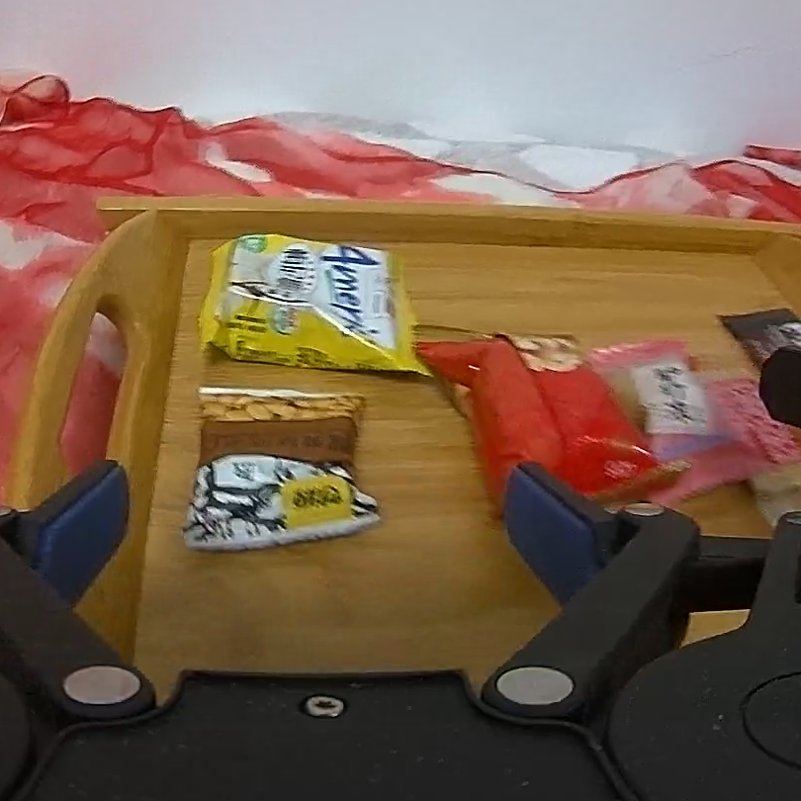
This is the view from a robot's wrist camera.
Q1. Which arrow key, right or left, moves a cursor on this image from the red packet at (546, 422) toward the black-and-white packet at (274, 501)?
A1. Left

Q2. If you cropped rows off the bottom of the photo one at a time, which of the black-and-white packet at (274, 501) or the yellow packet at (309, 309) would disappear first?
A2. The black-and-white packet

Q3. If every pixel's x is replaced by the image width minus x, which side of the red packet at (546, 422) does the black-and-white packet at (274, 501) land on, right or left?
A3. Right

